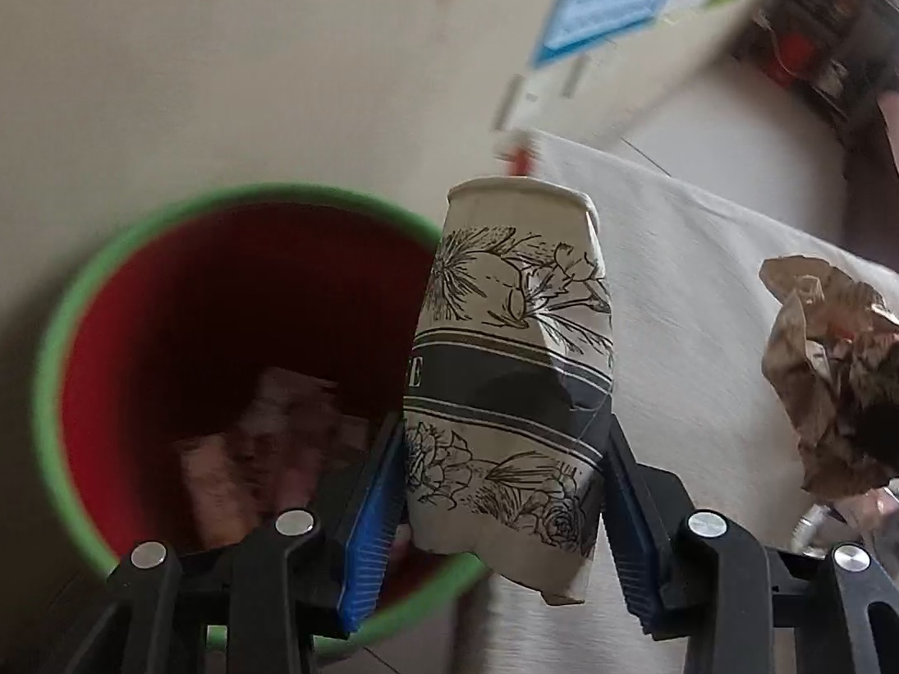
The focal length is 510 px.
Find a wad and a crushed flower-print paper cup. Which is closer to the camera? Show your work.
Wad: at (846, 377), depth ~ 13.4 cm
Crushed flower-print paper cup: at (514, 385), depth ~ 9.7 cm
Comparison: 9.7 < 13.4
Closer: crushed flower-print paper cup
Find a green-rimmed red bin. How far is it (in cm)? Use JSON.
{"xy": [116, 311], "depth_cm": 21.7}
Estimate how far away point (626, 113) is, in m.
1.138
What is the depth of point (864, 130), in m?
1.770
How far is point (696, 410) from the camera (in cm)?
30.3
